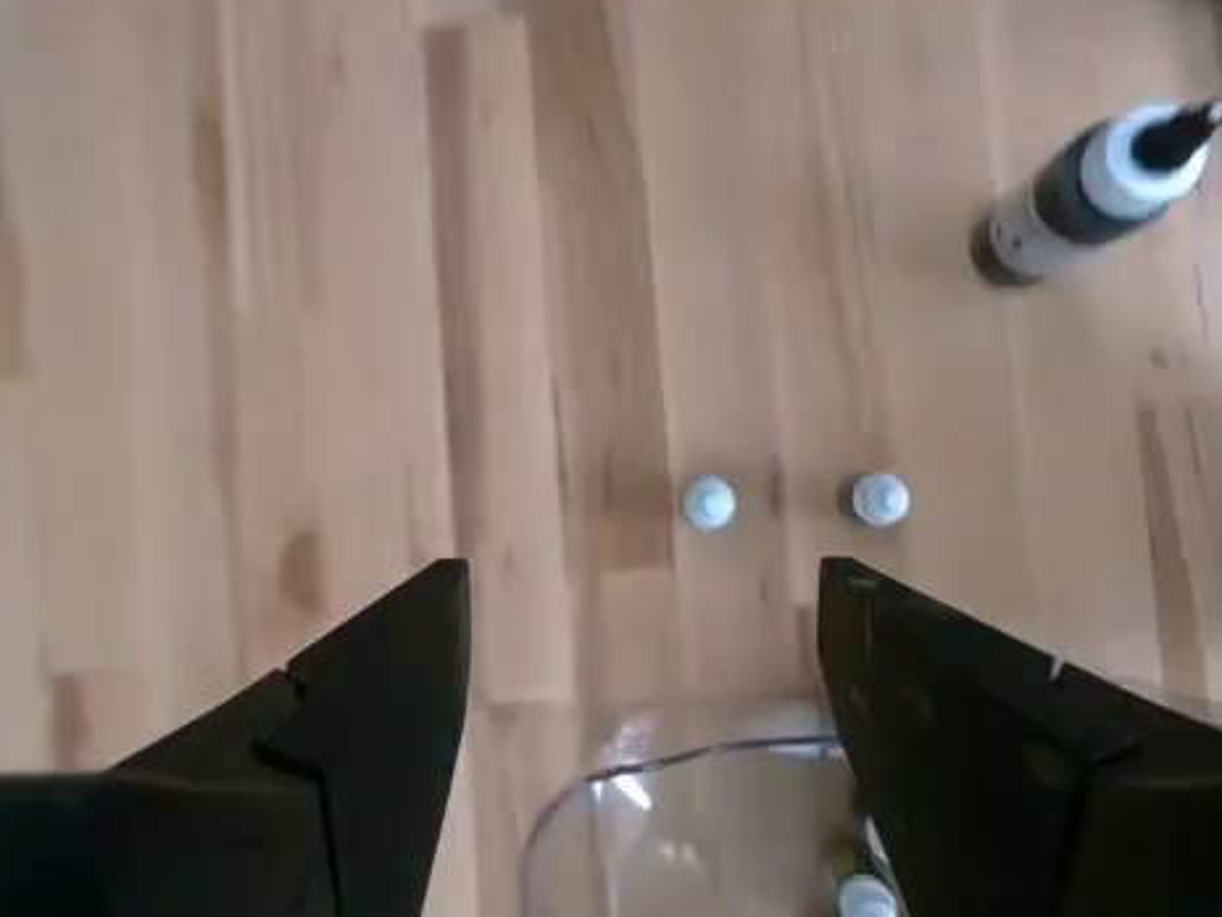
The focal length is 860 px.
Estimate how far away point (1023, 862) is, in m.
0.066
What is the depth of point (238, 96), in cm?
36.2
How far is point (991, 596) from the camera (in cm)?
32.5
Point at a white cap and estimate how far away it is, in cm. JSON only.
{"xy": [878, 494], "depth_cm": 29.4}
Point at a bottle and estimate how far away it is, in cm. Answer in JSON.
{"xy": [1128, 167], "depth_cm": 23.7}
